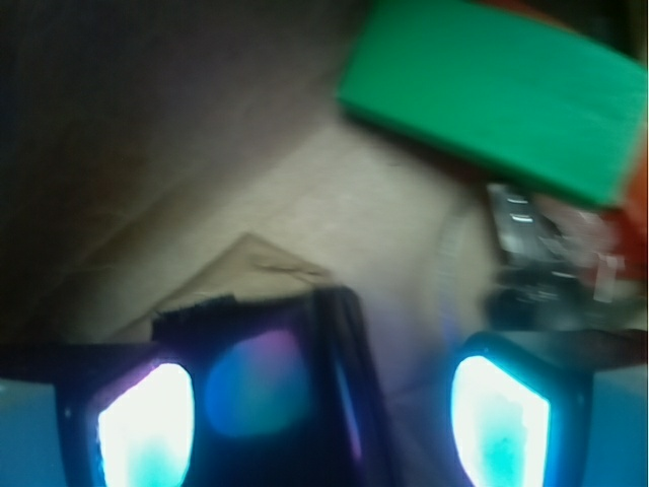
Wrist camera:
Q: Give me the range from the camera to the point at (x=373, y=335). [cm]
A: Relative to the camera, the point at (x=373, y=335) sits at a depth of 8.7 centimeters.
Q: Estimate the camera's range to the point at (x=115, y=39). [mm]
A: In this image, the depth of the point at (x=115, y=39) is roughly 58 millimeters.
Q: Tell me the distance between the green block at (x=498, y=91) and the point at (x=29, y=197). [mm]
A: Between the green block at (x=498, y=91) and the point at (x=29, y=197), the distance is 95 millimeters.
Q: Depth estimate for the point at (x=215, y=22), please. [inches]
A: From the viewpoint of this photo, the point at (x=215, y=22) is 2.6 inches away.
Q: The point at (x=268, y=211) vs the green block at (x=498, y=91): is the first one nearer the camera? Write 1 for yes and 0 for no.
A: 0
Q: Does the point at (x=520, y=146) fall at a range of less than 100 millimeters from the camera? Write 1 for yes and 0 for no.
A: 1
